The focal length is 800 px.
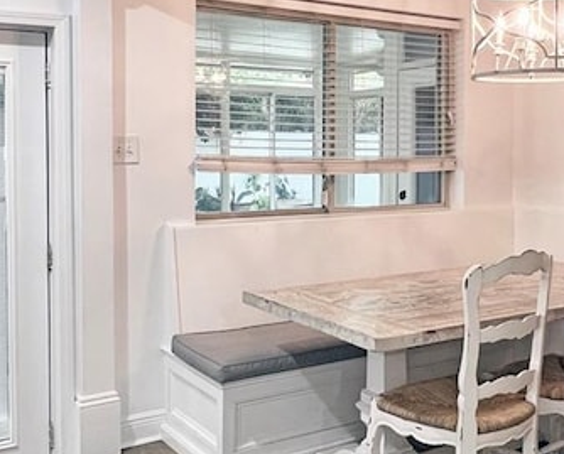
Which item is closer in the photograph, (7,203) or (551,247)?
(7,203)

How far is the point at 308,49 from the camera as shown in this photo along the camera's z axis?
13.1 feet

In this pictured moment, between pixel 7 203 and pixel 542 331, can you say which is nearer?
pixel 542 331

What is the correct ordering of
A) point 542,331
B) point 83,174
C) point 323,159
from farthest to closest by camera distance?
point 323,159
point 83,174
point 542,331

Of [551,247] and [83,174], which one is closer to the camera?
[83,174]

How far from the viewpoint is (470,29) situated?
4419 mm

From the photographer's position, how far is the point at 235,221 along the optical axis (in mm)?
3751

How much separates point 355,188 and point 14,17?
1.87 m

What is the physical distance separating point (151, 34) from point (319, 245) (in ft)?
4.20

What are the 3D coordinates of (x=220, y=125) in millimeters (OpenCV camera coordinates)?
(-285, -475, 3758)

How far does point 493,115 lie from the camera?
15.1ft

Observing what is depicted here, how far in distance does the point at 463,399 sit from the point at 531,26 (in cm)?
138

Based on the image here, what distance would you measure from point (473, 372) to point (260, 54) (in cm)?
199

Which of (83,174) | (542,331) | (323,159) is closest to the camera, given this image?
(542,331)

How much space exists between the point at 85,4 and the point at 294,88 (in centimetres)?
113

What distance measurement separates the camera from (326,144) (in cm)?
404

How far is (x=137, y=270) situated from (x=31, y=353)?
53 centimetres

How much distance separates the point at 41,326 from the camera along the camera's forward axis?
3458 mm

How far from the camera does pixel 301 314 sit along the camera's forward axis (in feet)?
9.35

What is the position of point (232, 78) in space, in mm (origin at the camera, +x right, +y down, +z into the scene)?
(-233, -700, 3768)

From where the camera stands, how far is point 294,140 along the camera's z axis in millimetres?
3948

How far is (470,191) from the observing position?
4.53 m

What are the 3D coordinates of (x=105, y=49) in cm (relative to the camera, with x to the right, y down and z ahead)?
(-72, -72, 329)
